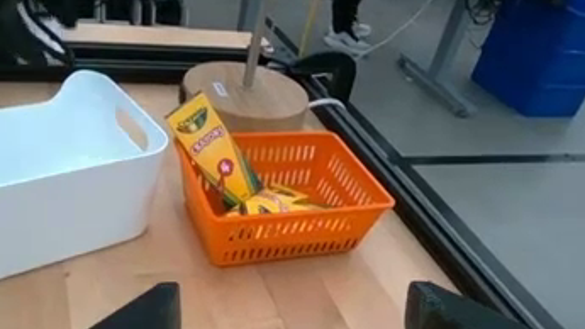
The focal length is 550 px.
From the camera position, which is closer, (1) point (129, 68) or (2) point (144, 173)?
(2) point (144, 173)

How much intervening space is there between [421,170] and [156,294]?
241.4 centimetres

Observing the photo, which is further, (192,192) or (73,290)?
(192,192)

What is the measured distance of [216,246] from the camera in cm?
39.5

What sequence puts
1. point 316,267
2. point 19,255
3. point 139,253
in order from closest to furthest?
point 19,255
point 139,253
point 316,267

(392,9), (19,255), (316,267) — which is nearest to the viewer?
(19,255)

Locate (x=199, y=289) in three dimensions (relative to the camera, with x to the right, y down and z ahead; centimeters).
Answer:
(-6.8, 9.0, 38.6)

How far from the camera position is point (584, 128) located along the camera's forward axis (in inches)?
128.98

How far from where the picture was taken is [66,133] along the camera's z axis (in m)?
0.446

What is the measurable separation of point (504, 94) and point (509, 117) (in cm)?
18.6

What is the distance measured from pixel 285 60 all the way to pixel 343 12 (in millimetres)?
2957

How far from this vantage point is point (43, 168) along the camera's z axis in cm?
44.4

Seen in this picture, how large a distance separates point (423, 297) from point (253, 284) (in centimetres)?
31.5

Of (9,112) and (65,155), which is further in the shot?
(65,155)

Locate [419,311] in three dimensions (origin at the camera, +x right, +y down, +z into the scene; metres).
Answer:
(0.023, 0.027, 0.101)

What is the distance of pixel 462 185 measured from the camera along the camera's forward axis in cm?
240.5

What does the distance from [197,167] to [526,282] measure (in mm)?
1782

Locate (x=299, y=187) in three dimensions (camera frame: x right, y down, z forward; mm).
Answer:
(5, 22, 515)

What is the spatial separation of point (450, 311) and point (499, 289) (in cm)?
38.0

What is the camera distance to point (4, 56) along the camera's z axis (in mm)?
565

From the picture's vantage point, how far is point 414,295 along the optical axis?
10.4 cm

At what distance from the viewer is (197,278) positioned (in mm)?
394

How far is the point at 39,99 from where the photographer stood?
552 mm
